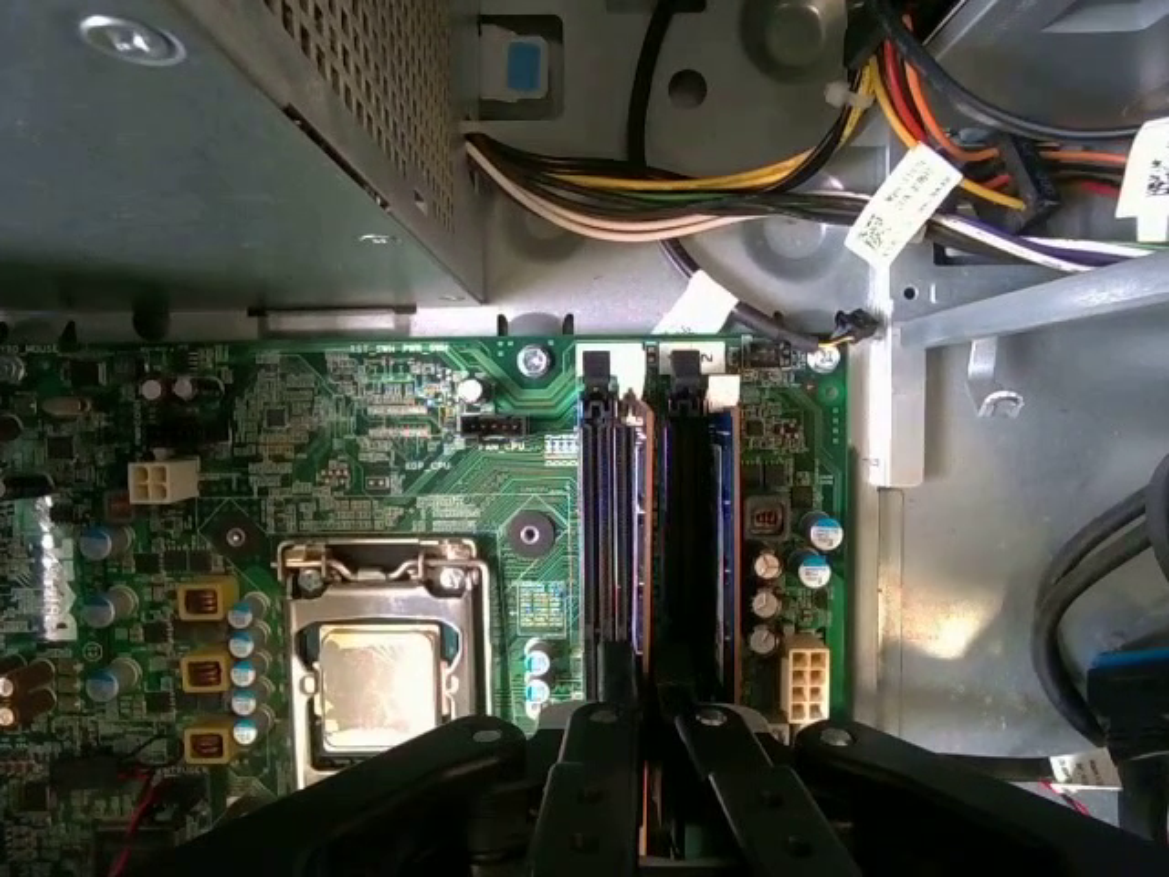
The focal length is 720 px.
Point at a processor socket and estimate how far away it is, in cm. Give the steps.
Position in the image: (379, 671)
Endpoints: (320, 688), (442, 688)
Size in pixels = 442 − 320 = 122 px
Real size ≈ 3.1 cm
Depth = focal length × real size ÷ size in pixels = 720 × 3.1 ÷ 122 = 18.3 cm
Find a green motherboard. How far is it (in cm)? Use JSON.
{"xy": [285, 556], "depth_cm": 18.1}
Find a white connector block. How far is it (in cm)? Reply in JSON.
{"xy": [165, 483], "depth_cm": 17.2}
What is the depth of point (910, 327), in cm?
17.5
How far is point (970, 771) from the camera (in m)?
0.095
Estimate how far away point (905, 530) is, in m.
0.200
